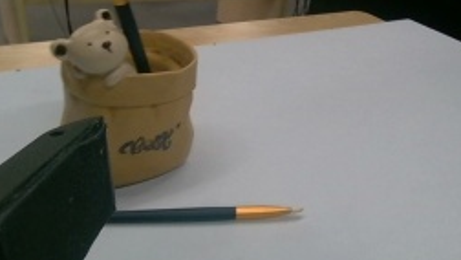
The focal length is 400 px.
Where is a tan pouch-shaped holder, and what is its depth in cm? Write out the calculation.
Location: (145, 105)
Edge pixels: (64, 111), (188, 106)
Size in pixels = sqrt((188 - 64)^2 + (111 - 106)^2) = 124 px
True size ≈ 7.0 cm
Depth = focal length * true size / size in pixels = 400 * 7.0 / 124 = 22.6 cm
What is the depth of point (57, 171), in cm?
7.0
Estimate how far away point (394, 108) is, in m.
0.40
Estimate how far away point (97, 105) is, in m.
0.21
